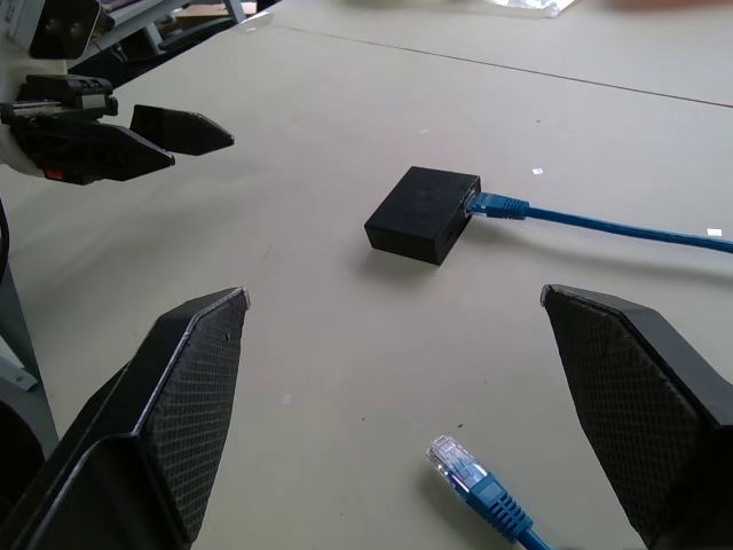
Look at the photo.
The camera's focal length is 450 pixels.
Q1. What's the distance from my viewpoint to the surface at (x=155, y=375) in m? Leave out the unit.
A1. 0.064

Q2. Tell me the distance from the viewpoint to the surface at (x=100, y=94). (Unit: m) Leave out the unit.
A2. 0.291

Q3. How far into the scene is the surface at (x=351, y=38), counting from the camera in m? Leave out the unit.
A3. 0.481

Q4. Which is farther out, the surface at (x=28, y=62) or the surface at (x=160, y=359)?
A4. surface at (x=28, y=62)

